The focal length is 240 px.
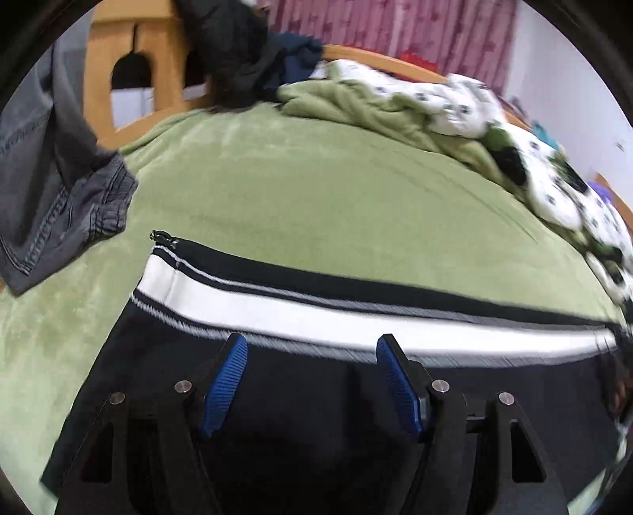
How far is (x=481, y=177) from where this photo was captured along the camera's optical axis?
51.0cm

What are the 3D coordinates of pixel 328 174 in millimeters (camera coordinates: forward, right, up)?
(328, 23, 144)

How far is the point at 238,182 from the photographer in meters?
0.284

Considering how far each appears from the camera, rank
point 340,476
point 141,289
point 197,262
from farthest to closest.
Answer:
point 197,262
point 141,289
point 340,476

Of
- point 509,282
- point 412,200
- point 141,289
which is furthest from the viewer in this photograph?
point 412,200

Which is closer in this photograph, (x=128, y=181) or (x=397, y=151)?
(x=128, y=181)

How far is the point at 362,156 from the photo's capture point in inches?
15.81

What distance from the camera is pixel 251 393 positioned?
124 mm

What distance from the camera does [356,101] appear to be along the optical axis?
0.513m

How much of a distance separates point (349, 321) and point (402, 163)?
0.390 meters

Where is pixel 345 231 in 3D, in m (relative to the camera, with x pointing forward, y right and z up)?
(0.243, 0.034, 0.044)

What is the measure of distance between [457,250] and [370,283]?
158 millimetres

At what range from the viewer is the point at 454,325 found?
0.168 meters

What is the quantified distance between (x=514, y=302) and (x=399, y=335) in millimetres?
184

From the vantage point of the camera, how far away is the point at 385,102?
49.3 cm

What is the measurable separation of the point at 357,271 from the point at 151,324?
0.544 feet

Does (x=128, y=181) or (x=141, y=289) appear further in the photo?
(x=128, y=181)

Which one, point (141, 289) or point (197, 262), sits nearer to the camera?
point (141, 289)

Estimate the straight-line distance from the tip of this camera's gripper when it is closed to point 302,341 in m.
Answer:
0.020

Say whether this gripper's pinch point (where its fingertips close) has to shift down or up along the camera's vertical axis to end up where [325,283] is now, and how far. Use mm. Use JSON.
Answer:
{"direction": "up", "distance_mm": 29}

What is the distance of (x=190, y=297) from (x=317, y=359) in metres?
0.093

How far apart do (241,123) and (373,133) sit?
32.8 cm

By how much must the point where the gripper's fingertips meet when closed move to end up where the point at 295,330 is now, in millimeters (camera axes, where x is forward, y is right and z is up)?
(22, -11, 0)

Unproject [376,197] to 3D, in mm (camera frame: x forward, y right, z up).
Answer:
(304, 84, 104)

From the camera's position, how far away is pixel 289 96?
541 mm

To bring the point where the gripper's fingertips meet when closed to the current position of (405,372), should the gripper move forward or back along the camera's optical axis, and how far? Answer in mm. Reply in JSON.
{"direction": "back", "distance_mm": 46}

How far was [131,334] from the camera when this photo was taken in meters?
0.125
